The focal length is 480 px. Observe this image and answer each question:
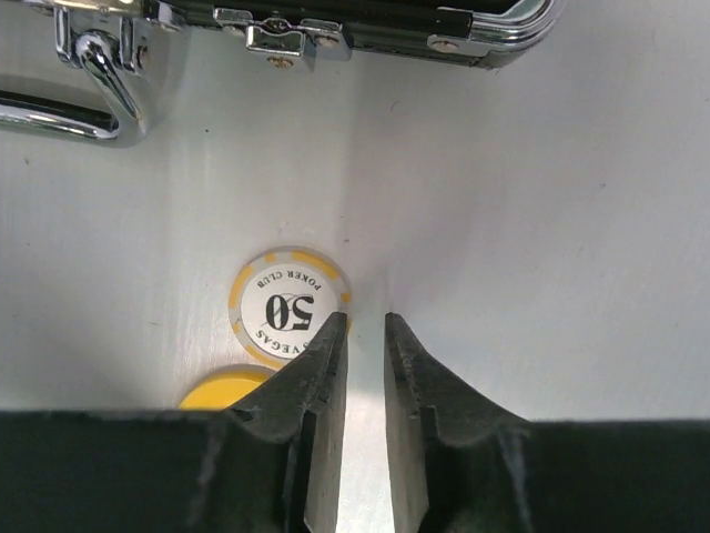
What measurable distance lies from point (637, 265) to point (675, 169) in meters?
0.030

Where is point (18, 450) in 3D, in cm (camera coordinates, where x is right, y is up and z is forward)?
(-2.2, -1.2, 3.2)

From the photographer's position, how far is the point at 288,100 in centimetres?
14.2

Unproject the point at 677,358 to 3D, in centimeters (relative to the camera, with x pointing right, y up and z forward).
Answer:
(10.3, -2.9, 14.9)

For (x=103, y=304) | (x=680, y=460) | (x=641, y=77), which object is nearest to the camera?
(x=680, y=460)

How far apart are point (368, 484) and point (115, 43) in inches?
6.01

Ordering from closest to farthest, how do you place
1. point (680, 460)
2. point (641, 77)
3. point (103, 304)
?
1. point (680, 460)
2. point (641, 77)
3. point (103, 304)

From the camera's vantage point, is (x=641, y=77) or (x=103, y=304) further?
(x=103, y=304)

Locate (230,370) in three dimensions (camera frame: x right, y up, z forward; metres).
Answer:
(-0.042, -0.035, 0.163)

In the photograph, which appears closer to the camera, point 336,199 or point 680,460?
point 680,460

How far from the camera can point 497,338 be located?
15.2 cm

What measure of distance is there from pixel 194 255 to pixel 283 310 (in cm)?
3.3

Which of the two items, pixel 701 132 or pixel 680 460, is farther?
pixel 701 132

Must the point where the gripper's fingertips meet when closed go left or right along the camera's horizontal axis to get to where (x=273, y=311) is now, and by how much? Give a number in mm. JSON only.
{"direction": "left", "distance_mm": 30}

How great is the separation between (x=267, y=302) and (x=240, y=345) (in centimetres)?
1.8

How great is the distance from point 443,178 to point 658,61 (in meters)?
0.068

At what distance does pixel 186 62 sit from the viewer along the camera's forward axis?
0.464ft

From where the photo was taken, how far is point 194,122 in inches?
5.75

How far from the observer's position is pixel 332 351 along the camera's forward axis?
108mm

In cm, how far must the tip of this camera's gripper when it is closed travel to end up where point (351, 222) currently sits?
3.1

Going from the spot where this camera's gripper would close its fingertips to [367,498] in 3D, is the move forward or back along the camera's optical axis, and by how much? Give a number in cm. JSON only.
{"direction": "forward", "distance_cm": 2.0}

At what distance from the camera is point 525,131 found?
138mm

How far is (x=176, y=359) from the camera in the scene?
0.164 meters

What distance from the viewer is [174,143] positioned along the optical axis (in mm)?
148

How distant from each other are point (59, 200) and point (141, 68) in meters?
0.065

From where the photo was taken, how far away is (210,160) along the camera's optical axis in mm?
148

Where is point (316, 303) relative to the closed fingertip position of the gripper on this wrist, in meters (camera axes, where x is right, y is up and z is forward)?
(-0.016, 0.005, 0.006)
